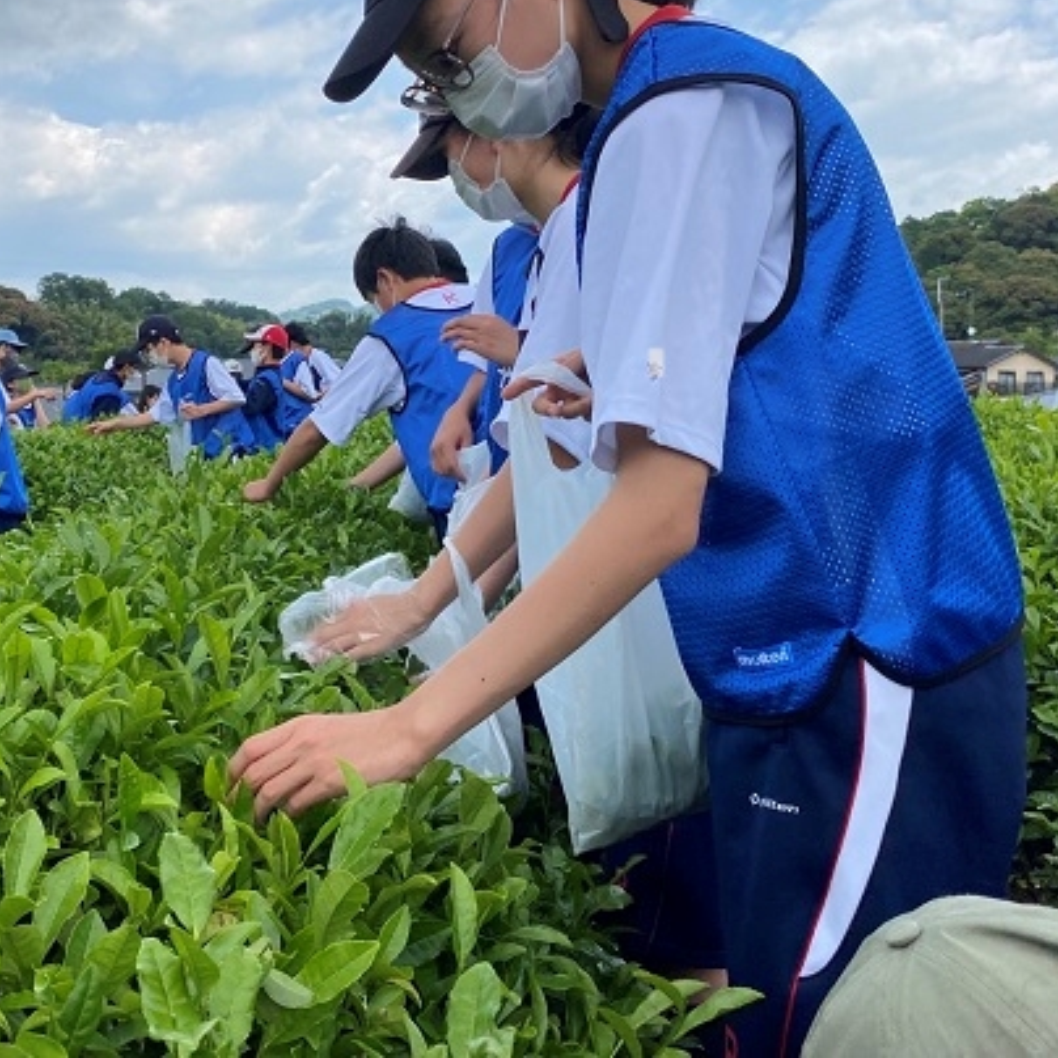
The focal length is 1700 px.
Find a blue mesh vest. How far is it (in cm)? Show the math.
Position in the image: (828, 436)
Edges: (760, 43), (875, 666)
Size in pixels = sqrt((875 - 760)^2 + (666 - 43)^2) = 634 px
Physical size ≈ 44.6 cm
Distance = focal length * physical size / size in pixels = 1700 * 44.6 / 634 = 119.6 cm
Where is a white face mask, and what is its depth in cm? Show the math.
Position in the image: (517, 90)
Edges: (470, 129), (569, 43)
Size in pixels = sqrt((569 - 470)^2 + (129 - 43)^2) = 131 px
Physical size ≈ 10.7 cm
Distance = focal length * physical size / size in pixels = 1700 * 10.7 / 131 = 138.9 cm
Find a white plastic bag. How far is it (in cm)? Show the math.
Position in the image: (608, 674)
Edges: (535, 375), (645, 826)
Size in pixels = sqrt((645 - 535)^2 + (826 - 375)^2) = 464 px
Physical size ≈ 38.4 cm
Distance = focal length * physical size / size in pixels = 1700 * 38.4 / 464 = 140.7 cm
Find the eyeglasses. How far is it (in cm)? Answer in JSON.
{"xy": [449, 61], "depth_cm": 136.3}
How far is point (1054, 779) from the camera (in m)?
1.90
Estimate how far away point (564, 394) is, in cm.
133.8
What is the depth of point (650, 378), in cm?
114.4
